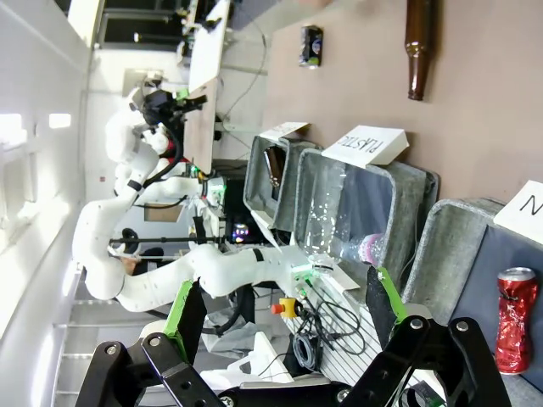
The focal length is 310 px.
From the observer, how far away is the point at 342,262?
24.07 inches

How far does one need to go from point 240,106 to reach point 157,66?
3.203 meters

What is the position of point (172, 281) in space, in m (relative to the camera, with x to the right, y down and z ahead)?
(-0.289, 0.212, 0.858)

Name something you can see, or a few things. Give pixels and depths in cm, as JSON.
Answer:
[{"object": "basket", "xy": [450, 246], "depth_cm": 37.2}]

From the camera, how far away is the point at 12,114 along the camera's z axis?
2.041 metres

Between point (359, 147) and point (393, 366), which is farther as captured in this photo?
point (359, 147)

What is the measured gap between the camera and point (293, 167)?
699mm

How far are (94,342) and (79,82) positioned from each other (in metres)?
4.097

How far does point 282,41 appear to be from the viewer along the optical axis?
0.906 metres

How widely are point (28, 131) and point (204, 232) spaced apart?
7.664 feet

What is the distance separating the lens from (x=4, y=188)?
6.602 ft

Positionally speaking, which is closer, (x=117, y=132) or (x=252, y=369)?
(x=117, y=132)

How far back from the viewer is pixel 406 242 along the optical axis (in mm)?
430

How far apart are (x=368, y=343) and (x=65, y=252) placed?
446.8 cm

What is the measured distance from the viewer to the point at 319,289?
3.116 feet

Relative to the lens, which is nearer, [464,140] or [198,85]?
[464,140]

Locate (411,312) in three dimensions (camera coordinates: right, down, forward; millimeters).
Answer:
(53, 39, 106)

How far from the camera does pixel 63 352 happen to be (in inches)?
106.04
